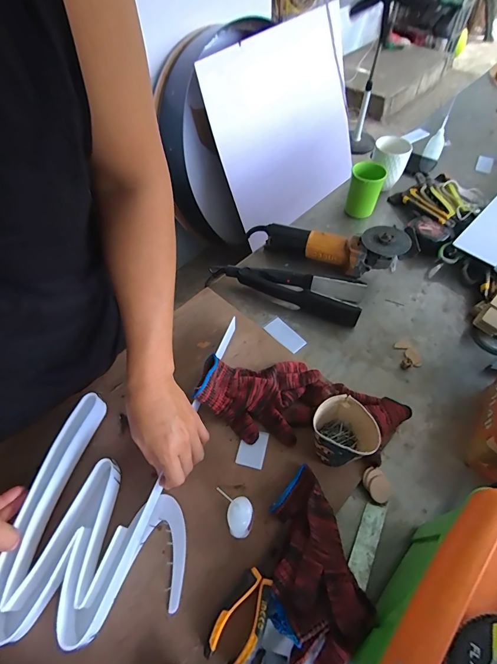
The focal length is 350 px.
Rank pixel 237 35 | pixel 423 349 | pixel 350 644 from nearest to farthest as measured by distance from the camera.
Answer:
pixel 350 644, pixel 423 349, pixel 237 35

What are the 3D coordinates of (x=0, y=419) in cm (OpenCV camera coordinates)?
(-34.4, 12.1, 48.4)

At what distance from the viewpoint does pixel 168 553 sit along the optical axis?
0.439 meters

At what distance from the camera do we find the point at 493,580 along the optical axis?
285 millimetres

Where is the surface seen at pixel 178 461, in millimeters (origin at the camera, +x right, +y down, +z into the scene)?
(-86, 159, 427)

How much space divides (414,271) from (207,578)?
0.673 m

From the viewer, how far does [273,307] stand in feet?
2.222

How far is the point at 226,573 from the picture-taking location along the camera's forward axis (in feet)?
1.384

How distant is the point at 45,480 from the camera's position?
45.5 centimetres

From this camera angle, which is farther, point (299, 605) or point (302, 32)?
point (302, 32)

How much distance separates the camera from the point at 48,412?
54.5 centimetres

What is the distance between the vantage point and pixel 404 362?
61.0cm

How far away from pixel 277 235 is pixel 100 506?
573 millimetres

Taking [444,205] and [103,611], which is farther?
[444,205]

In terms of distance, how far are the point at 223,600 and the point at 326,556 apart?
0.424 ft

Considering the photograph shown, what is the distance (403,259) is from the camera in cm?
74.6

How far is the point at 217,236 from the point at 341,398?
1.115 meters

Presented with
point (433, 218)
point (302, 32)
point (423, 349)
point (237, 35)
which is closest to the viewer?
point (423, 349)

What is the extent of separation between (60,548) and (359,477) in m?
0.397

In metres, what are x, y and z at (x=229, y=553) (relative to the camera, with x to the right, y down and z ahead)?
(-0.024, 0.277, 0.436)

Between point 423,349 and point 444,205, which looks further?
point 444,205

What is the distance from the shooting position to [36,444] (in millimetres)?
524

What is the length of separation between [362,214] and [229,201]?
0.792m
